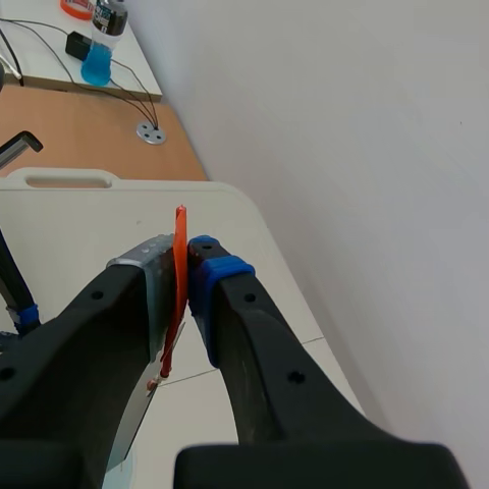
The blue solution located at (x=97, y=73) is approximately 5.7 centimetres in width.
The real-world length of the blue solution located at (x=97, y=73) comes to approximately 9.2 centimetres.
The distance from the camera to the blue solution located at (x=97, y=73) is 93.7 centimetres.
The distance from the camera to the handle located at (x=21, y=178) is 46.1 centimetres.
